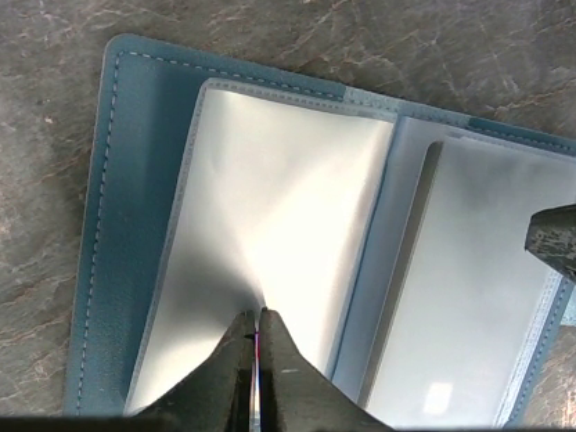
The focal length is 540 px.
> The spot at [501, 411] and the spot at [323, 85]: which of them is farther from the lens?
The spot at [501, 411].
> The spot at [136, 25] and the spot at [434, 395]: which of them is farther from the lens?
The spot at [434, 395].
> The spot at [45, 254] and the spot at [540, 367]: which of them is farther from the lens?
The spot at [540, 367].
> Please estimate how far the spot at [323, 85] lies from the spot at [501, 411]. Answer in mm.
130 mm.
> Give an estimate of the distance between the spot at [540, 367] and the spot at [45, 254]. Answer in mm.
172 mm.
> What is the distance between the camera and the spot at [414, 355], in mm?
164 mm.
